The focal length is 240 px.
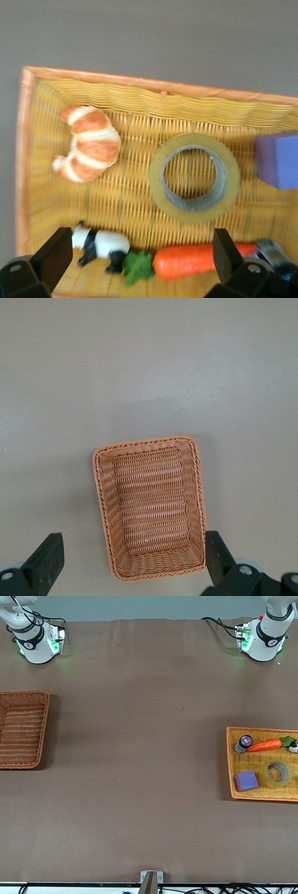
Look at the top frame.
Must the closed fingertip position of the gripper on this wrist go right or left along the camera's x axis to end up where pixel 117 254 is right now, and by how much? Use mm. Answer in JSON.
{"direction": "left", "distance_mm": 38}

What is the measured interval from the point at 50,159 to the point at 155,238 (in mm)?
183

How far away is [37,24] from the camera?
33.2 centimetres

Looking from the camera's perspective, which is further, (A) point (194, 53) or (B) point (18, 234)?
(A) point (194, 53)

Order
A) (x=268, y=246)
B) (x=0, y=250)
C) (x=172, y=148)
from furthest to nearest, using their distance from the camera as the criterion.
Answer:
(x=0, y=250) > (x=268, y=246) > (x=172, y=148)

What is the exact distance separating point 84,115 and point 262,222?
28.5cm

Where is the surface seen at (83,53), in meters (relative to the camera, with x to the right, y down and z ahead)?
(-0.089, -0.130, 0.332)

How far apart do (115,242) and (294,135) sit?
0.862ft

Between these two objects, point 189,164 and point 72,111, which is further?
point 189,164

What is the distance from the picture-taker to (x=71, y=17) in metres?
0.329

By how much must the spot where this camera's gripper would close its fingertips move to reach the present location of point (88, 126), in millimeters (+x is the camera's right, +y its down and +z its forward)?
(-68, -90, 127)

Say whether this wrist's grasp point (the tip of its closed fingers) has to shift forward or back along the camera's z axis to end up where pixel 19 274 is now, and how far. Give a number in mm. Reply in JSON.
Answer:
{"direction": "back", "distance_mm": 62}

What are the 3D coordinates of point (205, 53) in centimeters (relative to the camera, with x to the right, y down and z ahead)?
(7.8, -13.1, 32.5)

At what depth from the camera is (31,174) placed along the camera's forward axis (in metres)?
0.299

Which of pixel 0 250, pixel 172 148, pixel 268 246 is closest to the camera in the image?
pixel 172 148

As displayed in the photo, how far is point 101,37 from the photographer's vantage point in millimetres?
330

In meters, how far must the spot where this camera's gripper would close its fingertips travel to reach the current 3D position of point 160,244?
0.199

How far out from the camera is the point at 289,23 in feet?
1.042

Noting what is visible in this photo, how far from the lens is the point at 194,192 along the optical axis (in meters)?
0.340

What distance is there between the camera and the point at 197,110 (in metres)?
0.303

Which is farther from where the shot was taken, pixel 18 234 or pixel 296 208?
pixel 296 208

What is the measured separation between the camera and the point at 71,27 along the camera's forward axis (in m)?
0.330

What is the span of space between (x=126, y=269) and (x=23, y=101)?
249mm

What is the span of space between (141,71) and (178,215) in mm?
198

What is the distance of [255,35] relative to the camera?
321 mm

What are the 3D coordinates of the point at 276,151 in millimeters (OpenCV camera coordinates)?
(146, 3, 269)

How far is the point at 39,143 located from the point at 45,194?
0.227ft
